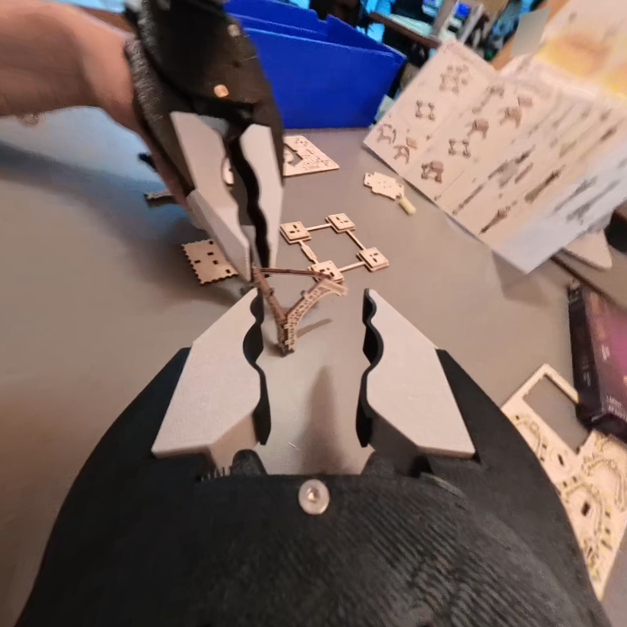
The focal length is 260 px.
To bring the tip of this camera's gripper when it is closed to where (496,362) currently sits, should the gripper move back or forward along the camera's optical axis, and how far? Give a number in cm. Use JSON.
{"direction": "forward", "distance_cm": 7.4}

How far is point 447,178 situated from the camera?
36.1 centimetres

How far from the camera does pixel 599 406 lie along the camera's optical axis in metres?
0.200

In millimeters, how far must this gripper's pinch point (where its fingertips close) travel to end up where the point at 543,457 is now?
198

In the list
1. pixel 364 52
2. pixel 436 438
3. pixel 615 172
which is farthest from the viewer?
pixel 364 52

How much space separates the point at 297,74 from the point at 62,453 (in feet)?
1.486

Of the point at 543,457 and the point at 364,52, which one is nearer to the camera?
the point at 543,457

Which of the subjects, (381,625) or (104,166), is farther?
(104,166)

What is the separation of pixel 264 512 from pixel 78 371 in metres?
0.164

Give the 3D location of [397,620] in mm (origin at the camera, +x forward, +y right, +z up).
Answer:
(37, 12, -43)

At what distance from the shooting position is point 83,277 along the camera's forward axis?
0.185 meters

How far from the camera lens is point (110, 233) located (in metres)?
0.213

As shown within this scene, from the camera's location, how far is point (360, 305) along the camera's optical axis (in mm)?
230

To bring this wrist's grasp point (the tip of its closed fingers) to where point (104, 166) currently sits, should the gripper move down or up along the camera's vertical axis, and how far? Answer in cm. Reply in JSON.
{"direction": "up", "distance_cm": 12.9}

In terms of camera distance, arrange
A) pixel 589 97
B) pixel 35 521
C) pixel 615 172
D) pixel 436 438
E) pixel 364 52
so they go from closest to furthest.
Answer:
pixel 436 438, pixel 35 521, pixel 615 172, pixel 589 97, pixel 364 52

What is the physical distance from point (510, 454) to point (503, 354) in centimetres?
21.2

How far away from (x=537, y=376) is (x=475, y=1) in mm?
2090

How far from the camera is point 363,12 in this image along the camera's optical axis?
3.321 m

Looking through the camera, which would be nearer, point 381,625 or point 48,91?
point 381,625

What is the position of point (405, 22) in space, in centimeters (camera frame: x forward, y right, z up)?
(166.4, 58.3, 183.9)

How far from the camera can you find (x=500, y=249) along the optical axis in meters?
0.322

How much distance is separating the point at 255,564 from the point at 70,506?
0.040m

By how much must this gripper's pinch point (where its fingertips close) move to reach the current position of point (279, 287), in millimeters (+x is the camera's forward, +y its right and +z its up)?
(68, -29, 7)

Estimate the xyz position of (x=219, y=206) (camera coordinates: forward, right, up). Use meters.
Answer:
(0.162, -0.057, 0.066)

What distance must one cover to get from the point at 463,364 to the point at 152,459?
22.6cm

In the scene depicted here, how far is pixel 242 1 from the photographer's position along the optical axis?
16.47 inches

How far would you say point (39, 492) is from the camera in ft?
0.393
